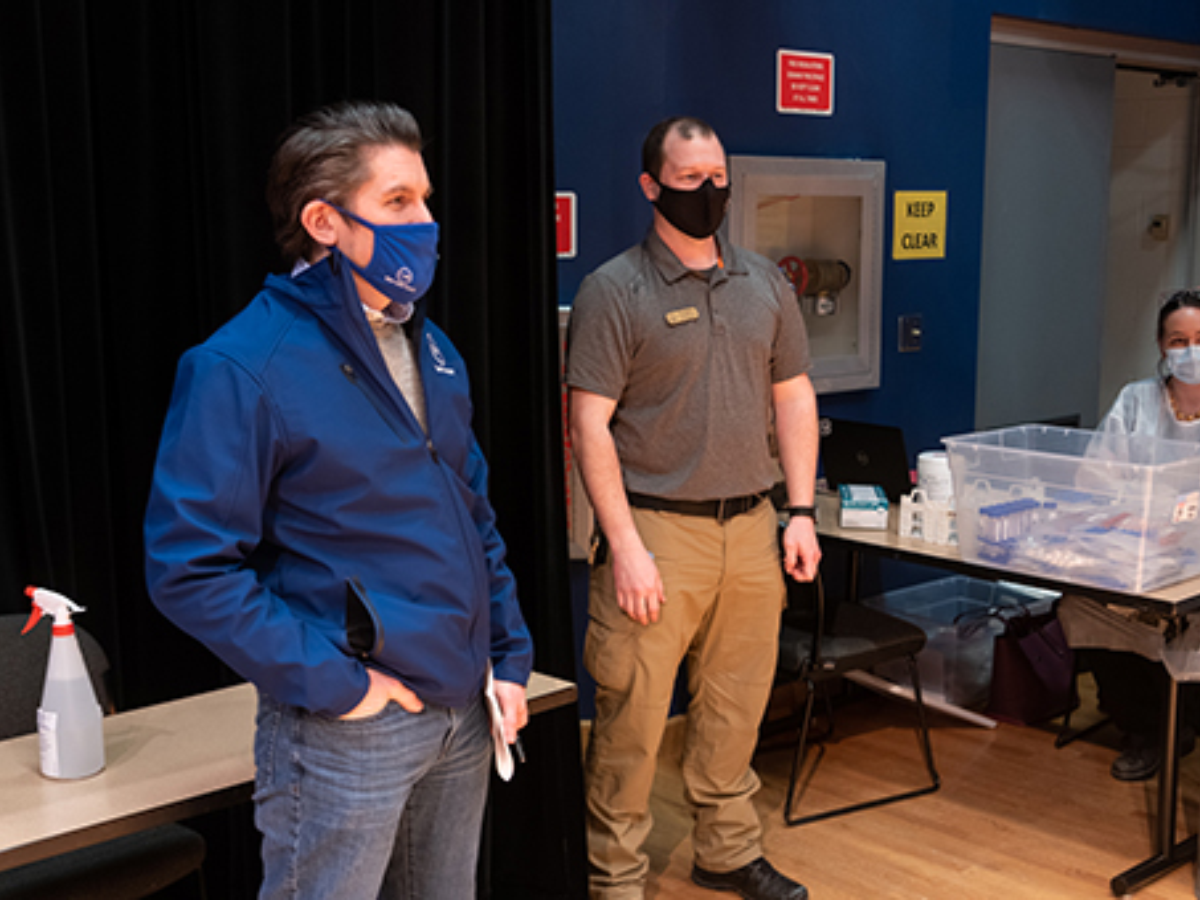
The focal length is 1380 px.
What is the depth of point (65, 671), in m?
2.016
